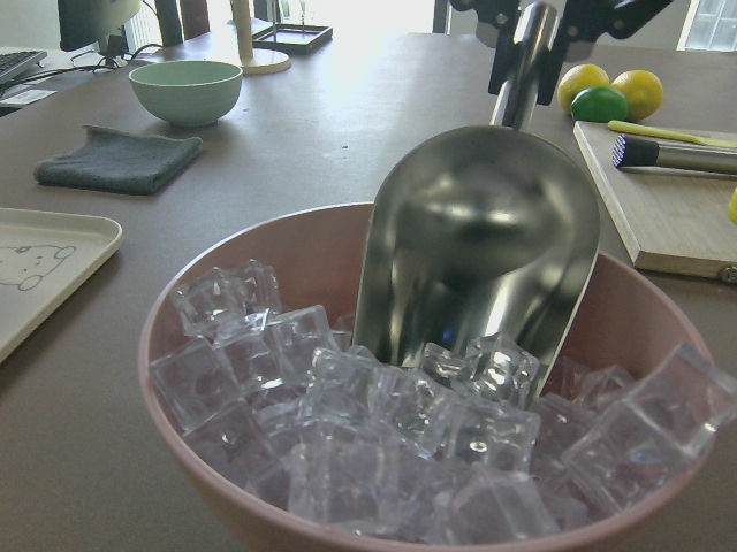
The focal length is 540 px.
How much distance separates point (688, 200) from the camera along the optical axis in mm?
481

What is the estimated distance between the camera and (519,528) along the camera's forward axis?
13.8 centimetres

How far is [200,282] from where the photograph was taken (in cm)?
22.4

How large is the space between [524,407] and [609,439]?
0.035 metres

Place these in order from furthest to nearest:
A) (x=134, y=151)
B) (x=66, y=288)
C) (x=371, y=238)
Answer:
1. (x=134, y=151)
2. (x=66, y=288)
3. (x=371, y=238)

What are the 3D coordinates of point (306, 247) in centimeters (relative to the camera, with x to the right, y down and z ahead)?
(-3.2, -1.6, 27.7)

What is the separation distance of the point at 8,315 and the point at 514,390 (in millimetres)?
315

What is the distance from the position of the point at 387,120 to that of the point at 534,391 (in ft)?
1.828

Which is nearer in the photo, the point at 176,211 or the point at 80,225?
the point at 80,225

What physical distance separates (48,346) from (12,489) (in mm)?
101

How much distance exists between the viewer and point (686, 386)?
0.165 m

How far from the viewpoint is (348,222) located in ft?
0.923

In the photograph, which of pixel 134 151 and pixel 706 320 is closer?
pixel 706 320

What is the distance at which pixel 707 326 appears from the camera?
1.170 ft

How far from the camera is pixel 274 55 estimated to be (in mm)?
949

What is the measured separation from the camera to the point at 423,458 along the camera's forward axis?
0.532 ft

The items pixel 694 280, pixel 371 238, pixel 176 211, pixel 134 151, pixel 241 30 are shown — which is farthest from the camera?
pixel 241 30

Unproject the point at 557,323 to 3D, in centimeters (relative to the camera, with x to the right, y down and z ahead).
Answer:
(7.8, 1.8, 22.0)

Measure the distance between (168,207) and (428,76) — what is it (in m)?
0.583

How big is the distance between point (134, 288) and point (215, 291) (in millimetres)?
180

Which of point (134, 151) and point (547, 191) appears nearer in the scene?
point (547, 191)

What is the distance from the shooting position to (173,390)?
0.176 meters

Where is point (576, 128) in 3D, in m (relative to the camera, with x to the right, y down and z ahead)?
(0.256, -0.187, 0.662)
